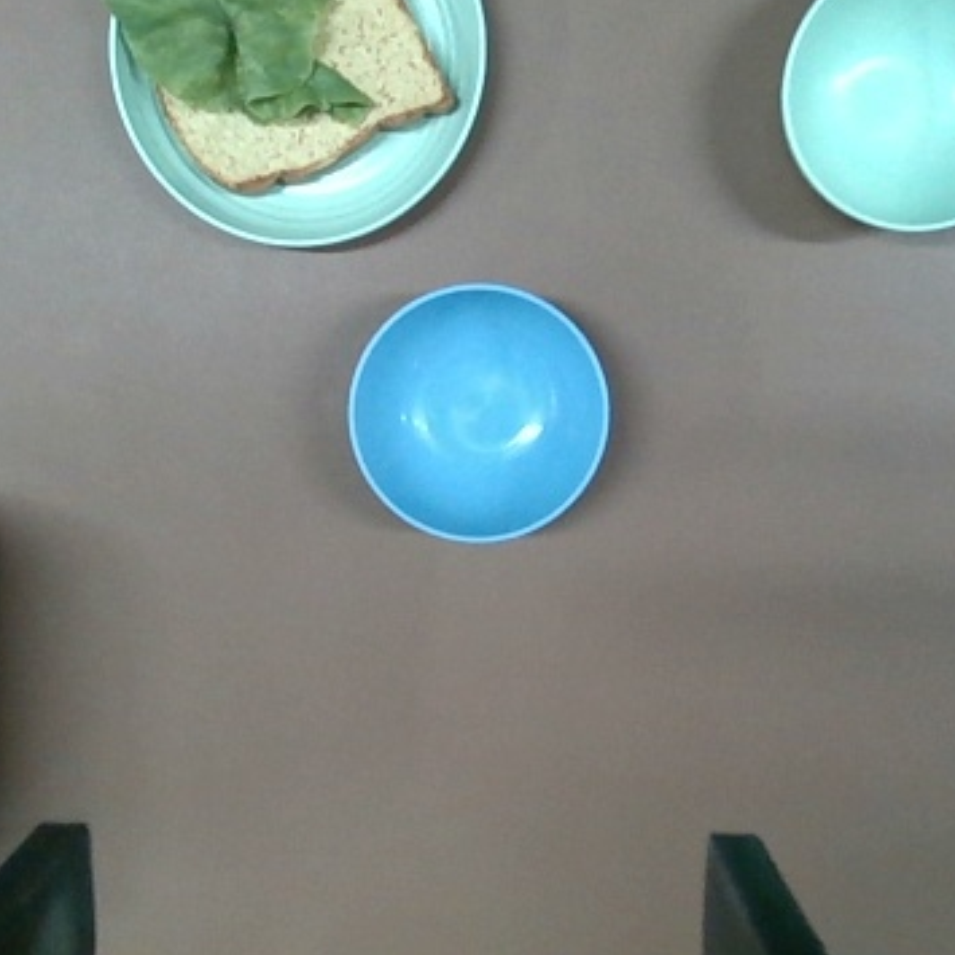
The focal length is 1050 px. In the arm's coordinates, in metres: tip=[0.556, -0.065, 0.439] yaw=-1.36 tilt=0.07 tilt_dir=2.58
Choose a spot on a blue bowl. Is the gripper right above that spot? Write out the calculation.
Blue bowl: pixel (480, 412)
Where the gripper would land: (486, 503)
Gap right in the picture ~ -0.003 m
Gap up in the picture ~ 0.049 m
Picture right, in the arm's axes = (cos(yaw), sin(yaw)) = (cos(-1.36), sin(-1.36)) = (0.209, -0.978)
Picture up, in the arm's axes = (-sin(yaw), cos(yaw)) = (0.978, 0.209)
Move = gap right * picture right + gap up * picture up = -0.003 * (0.209, -0.978) + 0.049 * (0.978, 0.209) = (0.047, 0.013) m
Goal = tip + move = (0.556, -0.065) + (0.047, 0.013) = (0.603, -0.052) m
Distance to move = sqrt(0.047**2 + 0.013**2) = 0.049 m
Lined up (within 0.02 m)? 0.049 >= 0.02, so no
